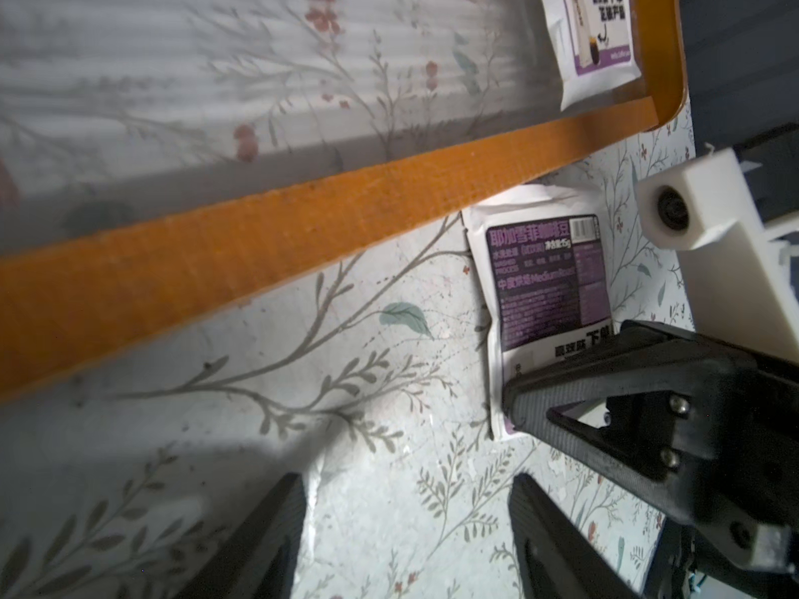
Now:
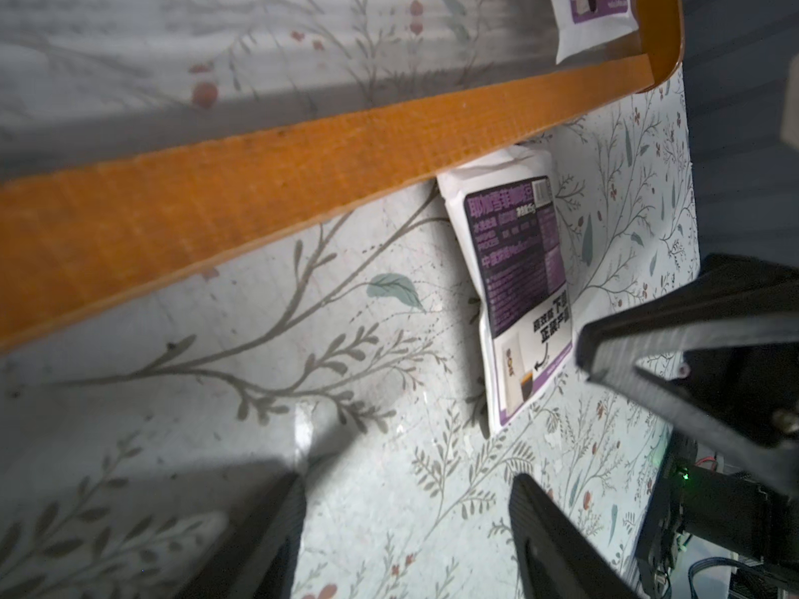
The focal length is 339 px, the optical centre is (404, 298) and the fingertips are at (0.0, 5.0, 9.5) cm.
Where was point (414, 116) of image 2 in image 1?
[426, 166]
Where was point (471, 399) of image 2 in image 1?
[475, 423]
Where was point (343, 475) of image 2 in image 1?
[351, 491]
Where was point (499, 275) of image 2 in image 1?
[515, 298]
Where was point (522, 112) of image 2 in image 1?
[526, 158]
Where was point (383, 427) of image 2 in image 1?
[391, 447]
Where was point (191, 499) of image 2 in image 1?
[216, 505]
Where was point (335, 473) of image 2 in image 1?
[344, 488]
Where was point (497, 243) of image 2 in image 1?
[516, 270]
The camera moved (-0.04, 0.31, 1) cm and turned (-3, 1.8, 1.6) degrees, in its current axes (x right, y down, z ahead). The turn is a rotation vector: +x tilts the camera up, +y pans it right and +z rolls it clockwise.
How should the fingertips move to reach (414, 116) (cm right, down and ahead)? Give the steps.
In image 1: (426, 166)
Lens distortion: small, but non-square pixels can throw off triangulation
Estimated depth: about 9.4 cm
Right of the camera: about 0.3 cm
Down from the camera: about -4.7 cm
Offset = (right, down, depth) - fingertips = (0.3, -4.7, 9.4) - (0.0, 5.0, 9.5) = (0.3, -9.7, -0.1) cm
Is that point where the fingertips would close? no
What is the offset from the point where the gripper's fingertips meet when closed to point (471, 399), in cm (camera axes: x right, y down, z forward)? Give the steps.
In image 1: (475, 423)
Lens distortion: small
Without the rotation = (475, 423) rotated by (3, -1.8, -1.6) degrees = (466, 401)
Disparity in x = 466 - 471 = -5 px, too small to triangulate
Estimated depth: about 14.8 cm
Right of the camera: about 2.9 cm
Down from the camera: about 4.2 cm
Offset = (right, down, depth) - fingertips = (2.9, 4.2, 14.8) - (0.0, 5.0, 9.5) = (2.9, -0.8, 5.3) cm
Is that point where the fingertips would close? no
